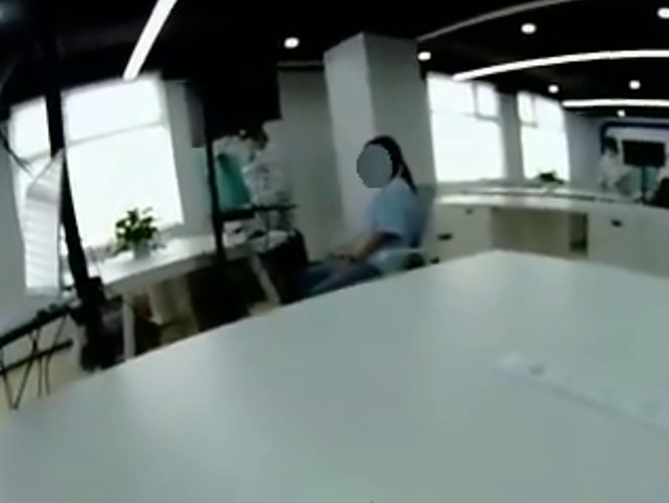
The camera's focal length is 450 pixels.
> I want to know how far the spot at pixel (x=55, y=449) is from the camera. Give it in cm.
38.6 cm
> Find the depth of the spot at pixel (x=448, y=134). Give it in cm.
506.7 cm
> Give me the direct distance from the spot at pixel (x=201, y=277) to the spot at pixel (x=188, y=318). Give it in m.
0.395 m
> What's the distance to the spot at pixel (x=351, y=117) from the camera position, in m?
4.042 m
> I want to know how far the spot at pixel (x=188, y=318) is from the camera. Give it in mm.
2717 mm
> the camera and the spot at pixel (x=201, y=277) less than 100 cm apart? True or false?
false
